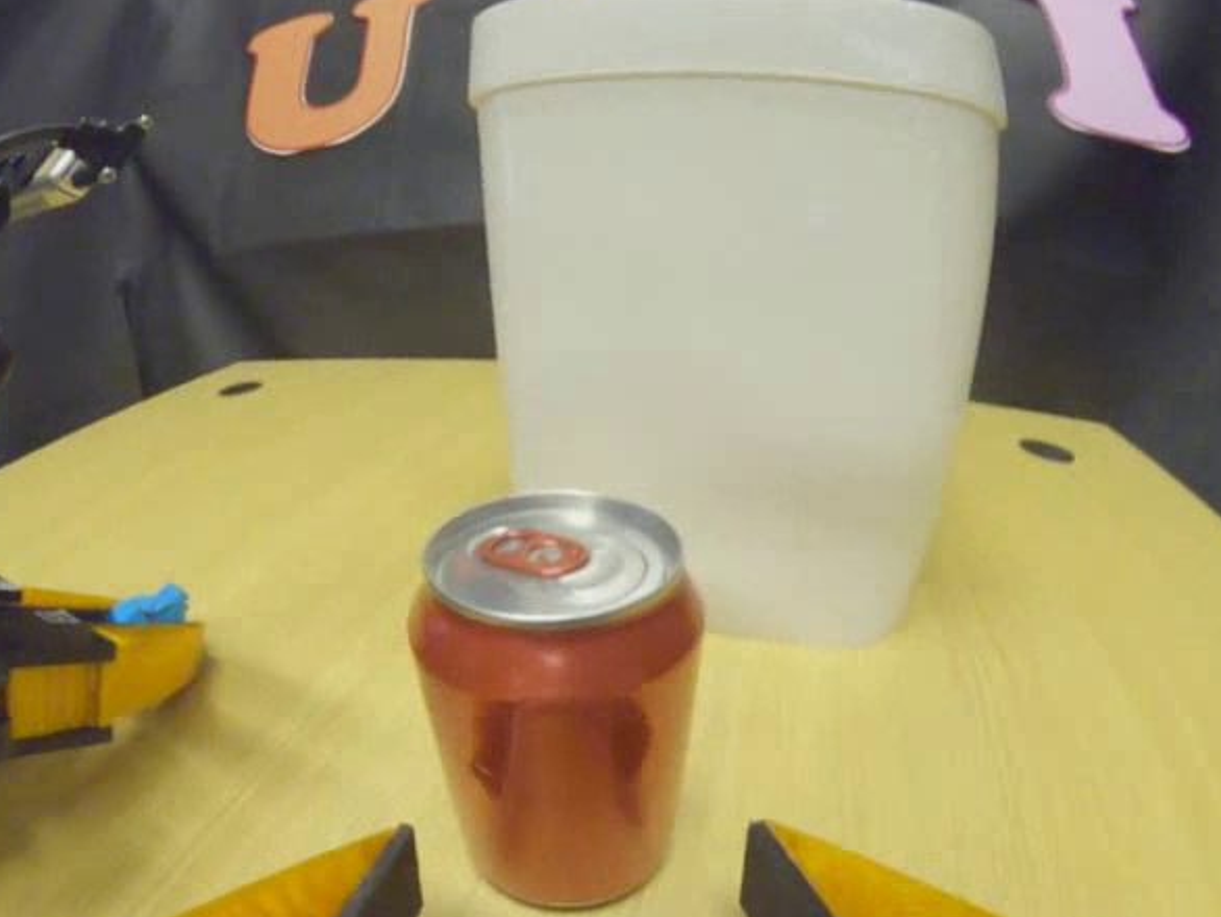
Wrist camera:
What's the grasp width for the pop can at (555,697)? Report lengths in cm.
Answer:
About 5.7 cm.
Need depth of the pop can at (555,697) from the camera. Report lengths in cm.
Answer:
12.2 cm from the camera.
